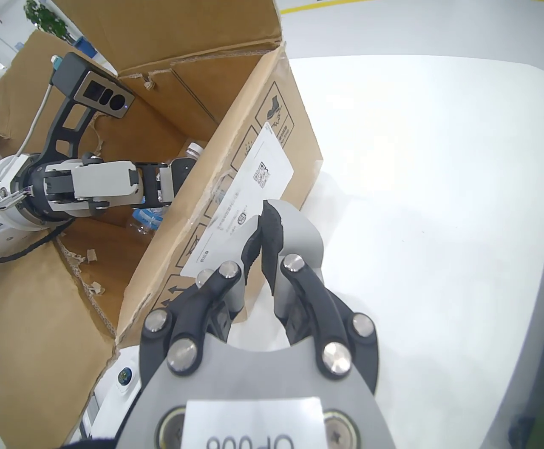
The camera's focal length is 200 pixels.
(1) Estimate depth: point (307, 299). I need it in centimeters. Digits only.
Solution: 7.0
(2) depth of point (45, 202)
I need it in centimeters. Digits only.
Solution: 17.2
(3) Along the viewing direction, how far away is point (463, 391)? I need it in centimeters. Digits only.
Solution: 15.4
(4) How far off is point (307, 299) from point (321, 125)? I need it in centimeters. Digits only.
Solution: 32.9
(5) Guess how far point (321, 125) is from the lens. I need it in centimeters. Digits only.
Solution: 33.2
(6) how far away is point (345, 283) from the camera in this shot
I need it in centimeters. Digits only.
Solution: 23.1
